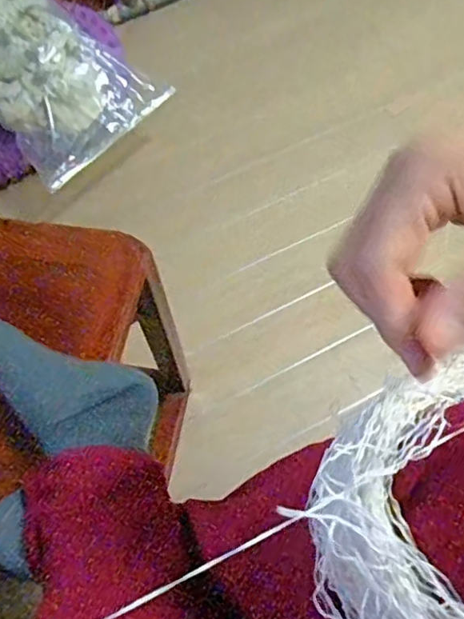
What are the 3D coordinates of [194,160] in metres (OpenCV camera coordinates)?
(-0.080, -0.322, 1.248)

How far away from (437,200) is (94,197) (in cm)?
100.9

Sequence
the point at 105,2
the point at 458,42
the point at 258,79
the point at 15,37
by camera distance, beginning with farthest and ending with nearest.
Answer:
the point at 458,42 > the point at 258,79 > the point at 105,2 > the point at 15,37

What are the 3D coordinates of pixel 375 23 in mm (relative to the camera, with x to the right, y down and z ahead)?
(502, -1000, 2021)

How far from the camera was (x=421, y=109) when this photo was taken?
1.987m

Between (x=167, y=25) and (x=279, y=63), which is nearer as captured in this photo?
(x=167, y=25)

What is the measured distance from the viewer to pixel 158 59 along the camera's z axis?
168.4 cm

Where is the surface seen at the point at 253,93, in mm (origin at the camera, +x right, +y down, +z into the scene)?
(71, -712, 1910)

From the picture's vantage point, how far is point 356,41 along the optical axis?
198.6 cm

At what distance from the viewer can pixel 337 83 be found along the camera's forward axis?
2034mm

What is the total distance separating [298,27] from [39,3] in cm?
98.4

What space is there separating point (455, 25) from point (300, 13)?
2.022ft

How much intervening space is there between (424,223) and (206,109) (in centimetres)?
175.0

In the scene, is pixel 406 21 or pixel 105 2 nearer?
pixel 105 2

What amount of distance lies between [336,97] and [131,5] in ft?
2.668

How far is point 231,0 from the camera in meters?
1.658

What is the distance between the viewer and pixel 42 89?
109.6cm

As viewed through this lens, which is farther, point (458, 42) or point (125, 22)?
point (458, 42)

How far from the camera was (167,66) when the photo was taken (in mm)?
1710

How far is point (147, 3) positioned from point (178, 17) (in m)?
0.118

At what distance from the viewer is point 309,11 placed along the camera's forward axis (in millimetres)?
1832

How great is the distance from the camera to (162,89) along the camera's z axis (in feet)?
3.843

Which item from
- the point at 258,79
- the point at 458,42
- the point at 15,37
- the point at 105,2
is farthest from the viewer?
the point at 458,42
